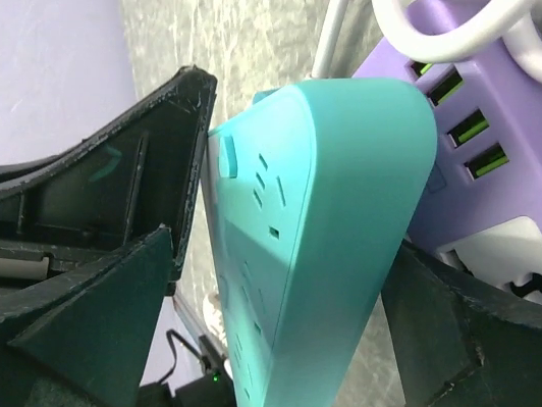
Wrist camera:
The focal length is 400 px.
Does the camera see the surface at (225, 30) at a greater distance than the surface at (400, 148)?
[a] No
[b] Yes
b

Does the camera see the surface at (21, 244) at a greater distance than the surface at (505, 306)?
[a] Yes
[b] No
a

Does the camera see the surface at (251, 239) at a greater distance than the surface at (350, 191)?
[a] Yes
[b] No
a

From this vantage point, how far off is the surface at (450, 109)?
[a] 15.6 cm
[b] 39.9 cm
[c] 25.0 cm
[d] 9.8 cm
d

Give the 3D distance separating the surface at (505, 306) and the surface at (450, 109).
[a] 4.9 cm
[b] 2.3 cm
a

